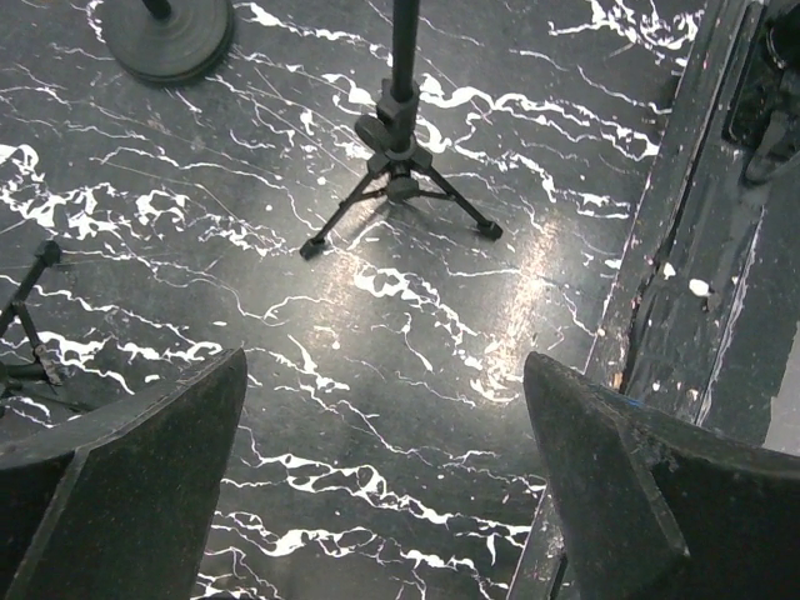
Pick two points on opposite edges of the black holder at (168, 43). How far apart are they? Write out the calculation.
Physical size ≈ 10.2 cm
Edge pixels: (106, 43), (230, 43)
Apparent size = 230 - 106 = 124 px
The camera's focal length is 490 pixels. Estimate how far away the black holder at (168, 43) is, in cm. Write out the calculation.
Depth = focal length * physical size / apparent size = 490 * 10.2 / 124 = 40.3 cm
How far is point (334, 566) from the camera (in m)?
0.381
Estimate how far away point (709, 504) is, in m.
0.064
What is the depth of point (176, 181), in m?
0.406
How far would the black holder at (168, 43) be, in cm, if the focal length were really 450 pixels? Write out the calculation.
Depth = focal length * physical size / apparent size = 450 * 10.2 / 124 = 37.0 cm
